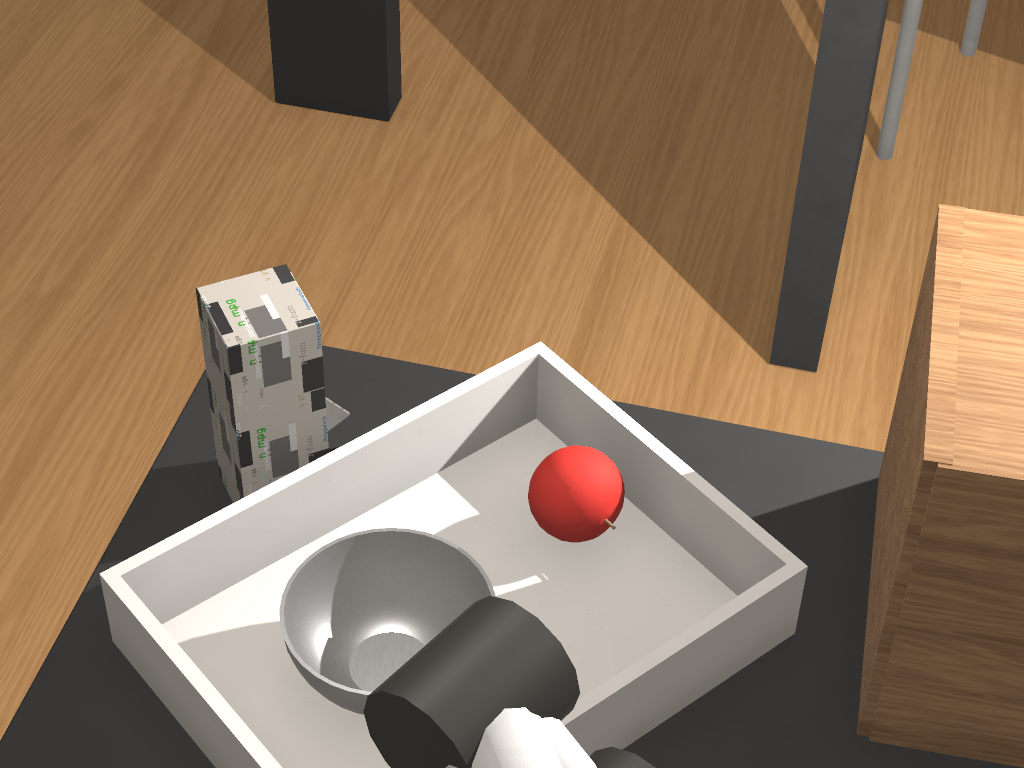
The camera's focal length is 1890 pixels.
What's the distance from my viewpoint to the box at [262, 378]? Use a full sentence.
The estimated depth of the box at [262, 378] from the camera is 1.36 metres.
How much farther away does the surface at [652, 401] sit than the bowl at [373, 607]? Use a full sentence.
The front-to-back separation from the bowl at [373, 607] back to the surface at [652, 401] is 1.41 metres.
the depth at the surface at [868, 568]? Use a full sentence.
The distance between the camera and the surface at [868, 568] comes out to 1.44 metres.
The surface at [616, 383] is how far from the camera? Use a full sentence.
From where the picture was taken, the surface at [616, 383] is about 2.83 metres away.
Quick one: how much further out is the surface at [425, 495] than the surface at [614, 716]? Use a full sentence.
The front-to-back separation from the surface at [614, 716] back to the surface at [425, 495] is 0.21 metres.
